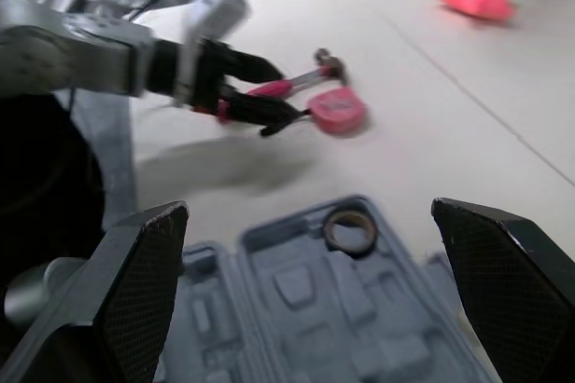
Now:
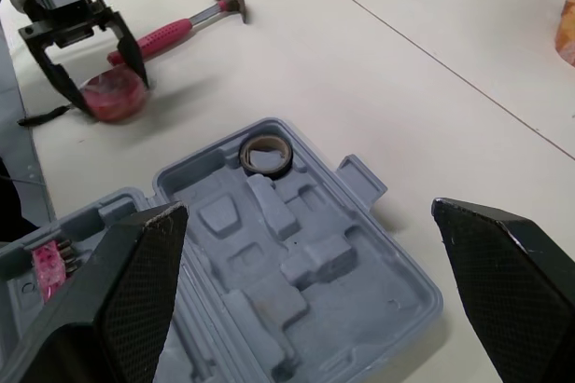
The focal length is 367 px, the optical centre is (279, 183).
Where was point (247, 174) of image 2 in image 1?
[328, 249]
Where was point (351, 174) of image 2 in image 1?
[438, 273]
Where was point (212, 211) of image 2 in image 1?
[288, 279]
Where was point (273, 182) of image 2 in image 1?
[354, 261]
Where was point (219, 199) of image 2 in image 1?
[297, 269]
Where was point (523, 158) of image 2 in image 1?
out of view
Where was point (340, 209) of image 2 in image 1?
[421, 306]
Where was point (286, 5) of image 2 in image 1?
[385, 78]
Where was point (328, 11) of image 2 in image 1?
[428, 89]
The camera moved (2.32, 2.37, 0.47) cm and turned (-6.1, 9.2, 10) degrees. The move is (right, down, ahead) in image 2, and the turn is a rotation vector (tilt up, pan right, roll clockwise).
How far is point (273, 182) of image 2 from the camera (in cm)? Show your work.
Same point in image 1: (354, 261)
Lens distortion: small
With the camera's turn undone = (354, 261) rotated by (6.1, -9.2, -10) degrees = (302, 211)
Parallax in x = 302 - 273 = 29 px
Pixels from centre = 302 - 279 = 23 px
Depth = (focal length * move right - pixels from centre * move ahead) / parallax = (367 * 2.32 - 23 * 0.47) / 29 = (851.44 - 10.81) / 29 = 840.63 / 29 = 29.0 cm
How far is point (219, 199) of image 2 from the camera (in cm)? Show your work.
Same point in image 1: (297, 269)
Lens distortion: small
With the camera's turn undone = (297, 269) rotated by (6.1, -9.2, -10) degrees = (249, 230)
Parallax in y = 230 - 199 = 31 px
Pixels from centre = 230 - 183 = 47 px
Depth = (focal length * move down - pixels from centre * move ahead) / parallax = (367 * 2.37 - 47 * 0.47) / 31 = (869.79 - 22.09) / 31 = 847.7 / 31 = 27.3 cm
